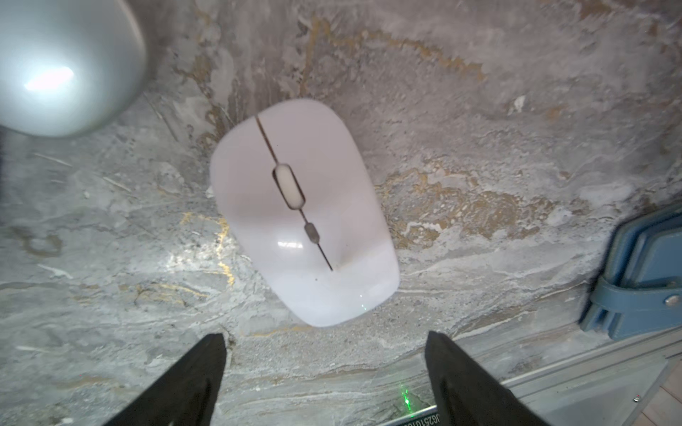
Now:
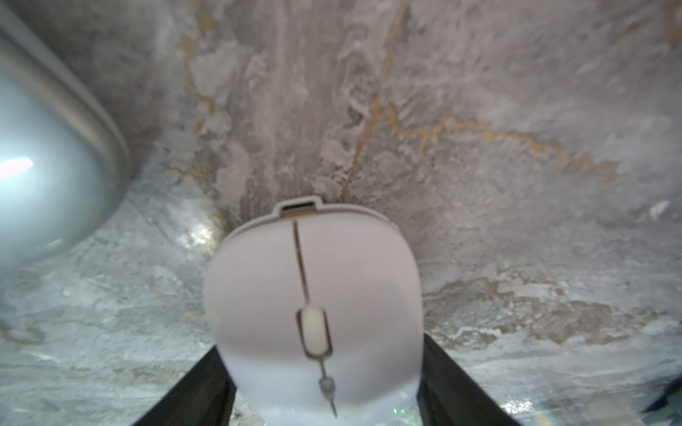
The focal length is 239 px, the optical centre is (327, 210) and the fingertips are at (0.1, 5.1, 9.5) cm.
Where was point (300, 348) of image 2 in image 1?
[283, 201]
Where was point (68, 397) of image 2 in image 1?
[73, 326]
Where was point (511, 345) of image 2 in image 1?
[451, 241]
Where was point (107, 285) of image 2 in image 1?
[122, 184]
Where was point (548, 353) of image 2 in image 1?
[483, 250]
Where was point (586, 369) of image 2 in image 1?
[518, 268]
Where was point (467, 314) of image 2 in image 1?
[410, 207]
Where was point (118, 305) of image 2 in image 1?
[130, 205]
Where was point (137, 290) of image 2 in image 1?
[146, 188]
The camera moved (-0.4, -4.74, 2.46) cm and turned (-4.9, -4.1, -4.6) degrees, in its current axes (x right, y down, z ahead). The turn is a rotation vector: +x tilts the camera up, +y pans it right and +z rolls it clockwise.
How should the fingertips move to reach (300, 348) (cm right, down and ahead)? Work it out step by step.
Same point in image 1: (283, 201)
Lens distortion: small
Corrected for the turn = (283, 201) rotated by (4.9, 4.1, 4.6) degrees = (302, 178)
Disparity in y = 178 − 348 = -170 px
Pixels from centre = 178 − 210 = -32 px
Depth = (focal length × move down − pixels from centre × move ahead) ÷ disparity = (239 × (-4.74) − (-32) × 2.46) ÷ (-170) = (-1132.86 − (-78.72)) ÷ (-170) = -1054.14 ÷ (-170) = 6.2 cm
Right of the camera ≈ -0.7 cm
Down from the camera ≈ 3.3 cm
From the fingertips = (right, down, depth) − fingertips = (-0.7, 3.3, 6.2) − (0.1, 5.1, 9.5) = (-0.8, -1.8, -3.3) cm
Would the fingertips close on that exact spot? no
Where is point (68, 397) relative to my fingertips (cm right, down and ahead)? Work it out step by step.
Same point in image 1: (73, 326)
Lens distortion: small
Corrected for the turn = (73, 326) rotated by (4.9, 4.1, 4.6) degrees = (107, 277)
Disparity in y = 277 − 397 = -120 px
Pixels from centre = 277 − 210 = 67 px
Depth = (focal length × move down − pixels from centre × move ahead) ÷ disparity = (239 × (-4.74) − 67 × 2.46) ÷ (-120) = (-1132.86 − 164.82) ÷ (-120) = -1297.68 ÷ (-120) = 10.8 cm
Right of the camera ≈ -11.7 cm
Down from the camera ≈ 8.0 cm
From the fingertips = (right, down, depth) − fingertips = (-11.7, 8.0, 10.8) − (0.1, 5.1, 9.5) = (-11.8, 2.9, 1.3) cm
Would the fingertips close on that exact spot? no
